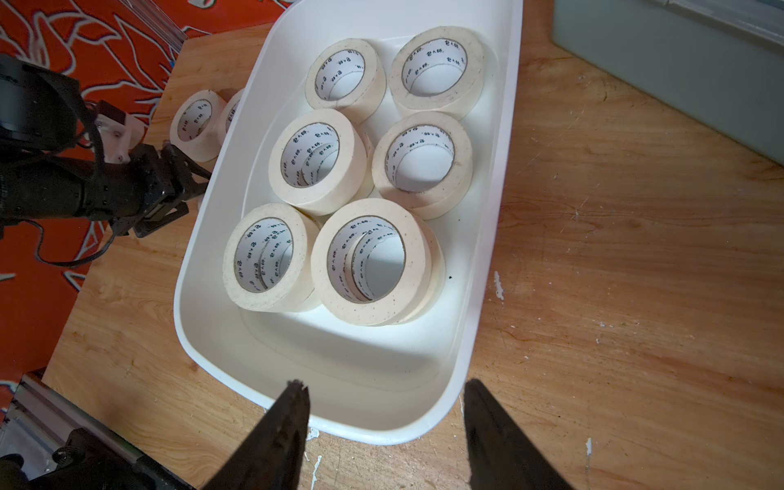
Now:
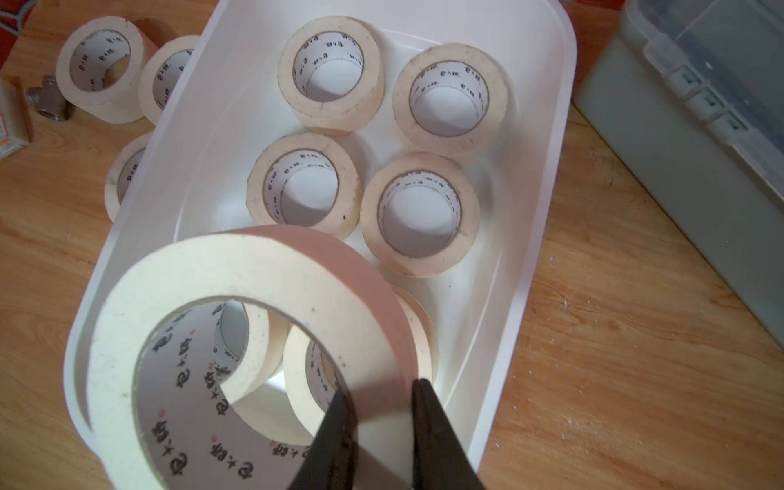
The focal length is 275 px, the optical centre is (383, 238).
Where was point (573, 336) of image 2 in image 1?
[590, 242]
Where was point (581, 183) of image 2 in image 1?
[574, 105]
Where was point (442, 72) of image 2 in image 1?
[428, 53]
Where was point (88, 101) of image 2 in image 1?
[187, 146]
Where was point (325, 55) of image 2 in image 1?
[339, 72]
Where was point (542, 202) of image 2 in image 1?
[507, 103]
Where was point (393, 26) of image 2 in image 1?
[386, 34]
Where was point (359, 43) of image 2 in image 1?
[360, 51]
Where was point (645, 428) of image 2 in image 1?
[695, 322]
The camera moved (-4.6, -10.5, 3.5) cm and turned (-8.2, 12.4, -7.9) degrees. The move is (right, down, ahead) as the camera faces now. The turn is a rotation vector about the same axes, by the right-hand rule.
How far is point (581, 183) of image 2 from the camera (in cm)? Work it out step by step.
In image 1: (574, 105)
Lens distortion: small, but non-square pixels can throw off triangulation
Estimated depth ≈ 29.6 cm
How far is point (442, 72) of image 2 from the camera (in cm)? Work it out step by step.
In image 1: (428, 53)
Lens distortion: small, but non-square pixels can throw off triangulation
Estimated depth ≈ 30.1 cm
